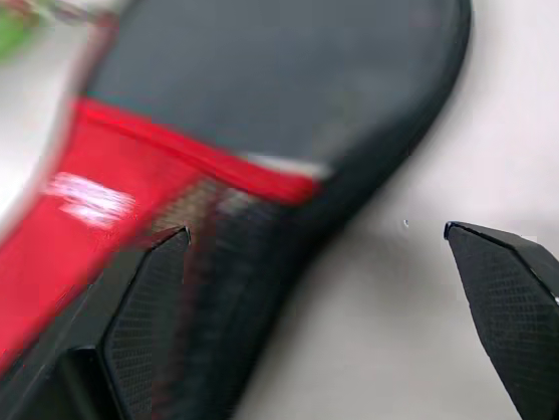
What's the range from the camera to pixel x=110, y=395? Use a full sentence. Pixel x=110, y=395 appears at a camera distance of 61 mm.
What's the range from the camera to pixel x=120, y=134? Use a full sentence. Pixel x=120, y=134 appears at a camera distance of 178 mm.
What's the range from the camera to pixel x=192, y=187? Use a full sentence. Pixel x=192, y=187 appears at a camera distance of 160 mm.
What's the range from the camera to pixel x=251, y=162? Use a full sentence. Pixel x=251, y=162 appears at a camera distance of 159 mm.
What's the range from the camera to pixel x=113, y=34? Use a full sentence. Pixel x=113, y=34 appears at a camera distance of 223 mm.
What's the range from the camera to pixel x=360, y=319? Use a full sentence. Pixel x=360, y=319 appears at a camera distance of 138 mm.
